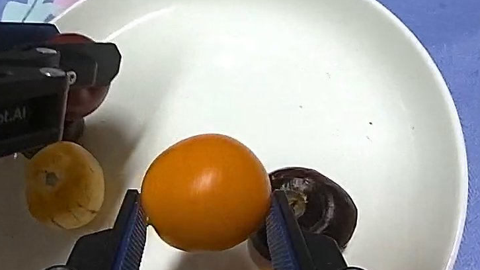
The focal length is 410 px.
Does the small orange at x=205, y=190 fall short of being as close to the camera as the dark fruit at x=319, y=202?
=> no
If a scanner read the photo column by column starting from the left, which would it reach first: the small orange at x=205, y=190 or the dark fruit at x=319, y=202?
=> the small orange
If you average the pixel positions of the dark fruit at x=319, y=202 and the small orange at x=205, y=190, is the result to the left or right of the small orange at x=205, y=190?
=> right
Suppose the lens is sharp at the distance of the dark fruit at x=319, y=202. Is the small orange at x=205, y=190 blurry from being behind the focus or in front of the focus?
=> in front of the focus
